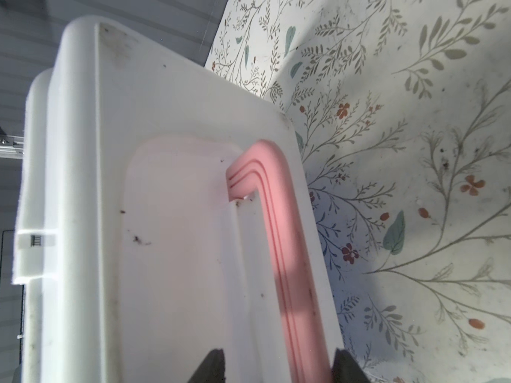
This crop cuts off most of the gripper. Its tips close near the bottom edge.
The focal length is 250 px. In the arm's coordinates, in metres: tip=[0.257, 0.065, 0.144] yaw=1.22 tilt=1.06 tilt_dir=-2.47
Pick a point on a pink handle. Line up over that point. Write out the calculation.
Pink handle: at (294, 253)
Going straight down, the gripper lands at: (285, 360)
Offset right in the picture ≈ -0.001 m
Offset up in the picture ≈ 0.038 m
Picture right, in the arm's axes = (cos(yaw), sin(yaw)) = (cos(1.22), sin(1.22)) = (0.344, 0.939)
Picture up, in the arm's axes = (-sin(yaw), cos(yaw)) = (-0.939, 0.344)
Move = offset right × picture right + offset up × picture up = -0.001 × (0.344, 0.939) + 0.038 × (-0.939, 0.344) = (-0.036, 0.012) m
Goal = tip + move = (0.257, 0.065) + (-0.036, 0.012) = (0.221, 0.077) m
Length of the move = √((-0.036)² + 0.012²) = 0.038 m
Lined up before moving (within 0.02 m)? 0.038 ≥ 0.02, so no
